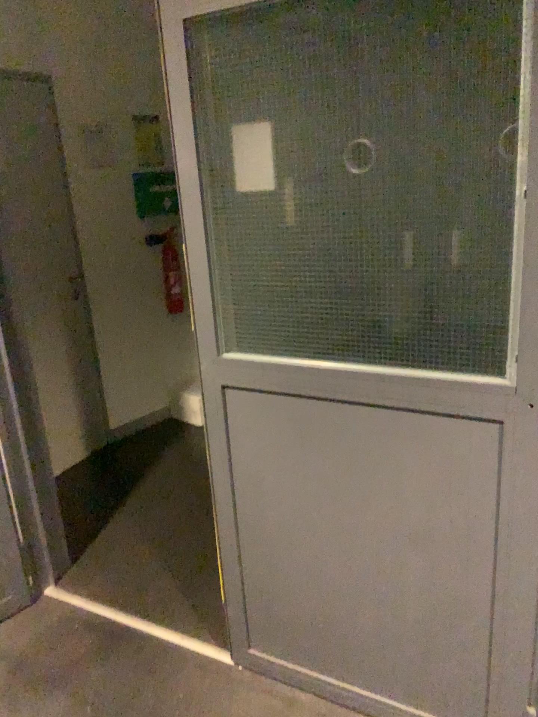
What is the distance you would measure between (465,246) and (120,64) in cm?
279

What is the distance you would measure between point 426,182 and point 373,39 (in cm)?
30

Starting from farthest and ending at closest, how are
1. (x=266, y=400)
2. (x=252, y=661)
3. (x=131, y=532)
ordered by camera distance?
(x=131, y=532)
(x=252, y=661)
(x=266, y=400)

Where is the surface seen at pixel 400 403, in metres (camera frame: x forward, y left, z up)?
(1.36, -0.30, -0.12)

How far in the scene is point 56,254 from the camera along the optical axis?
10.4 ft

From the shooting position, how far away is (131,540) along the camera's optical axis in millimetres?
2633

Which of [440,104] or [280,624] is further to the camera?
[280,624]

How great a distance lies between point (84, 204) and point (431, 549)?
2.63 m

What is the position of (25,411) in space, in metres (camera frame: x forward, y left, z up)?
(2.19, 0.89, -0.22)

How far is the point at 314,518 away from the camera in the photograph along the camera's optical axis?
5.17 feet

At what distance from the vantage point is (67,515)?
2.47m

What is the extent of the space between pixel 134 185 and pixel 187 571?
2.23 m

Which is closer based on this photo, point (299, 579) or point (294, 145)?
point (294, 145)

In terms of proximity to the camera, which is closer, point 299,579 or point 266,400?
point 266,400

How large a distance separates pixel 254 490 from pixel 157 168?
2.56 meters

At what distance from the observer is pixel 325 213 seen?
1342 mm

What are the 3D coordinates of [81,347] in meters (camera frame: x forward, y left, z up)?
(3.38, 1.05, 0.02)

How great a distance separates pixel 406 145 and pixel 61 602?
2013 millimetres

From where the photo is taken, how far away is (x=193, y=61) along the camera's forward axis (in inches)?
54.6

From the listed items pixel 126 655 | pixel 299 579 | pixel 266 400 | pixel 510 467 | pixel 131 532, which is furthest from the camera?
pixel 131 532

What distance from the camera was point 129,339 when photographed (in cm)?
366

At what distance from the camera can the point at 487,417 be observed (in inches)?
50.3

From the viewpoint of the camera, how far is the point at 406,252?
1.28 m
